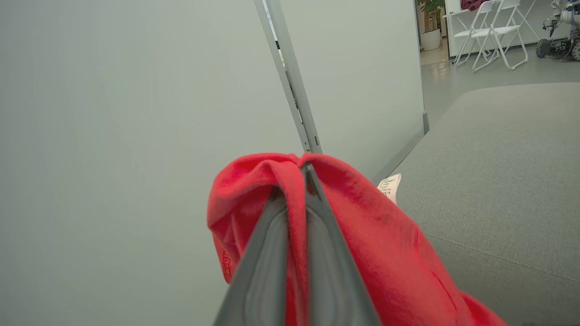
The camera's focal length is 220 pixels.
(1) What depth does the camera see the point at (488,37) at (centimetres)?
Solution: 278.0 cm.
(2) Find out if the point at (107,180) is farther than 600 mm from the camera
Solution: No.
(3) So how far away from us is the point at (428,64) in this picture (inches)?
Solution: 155.1 in.
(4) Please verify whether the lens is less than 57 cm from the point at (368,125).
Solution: No.
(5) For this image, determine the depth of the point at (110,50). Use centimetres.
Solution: 39.9 cm.
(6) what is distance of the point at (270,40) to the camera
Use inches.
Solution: 25.7 in.
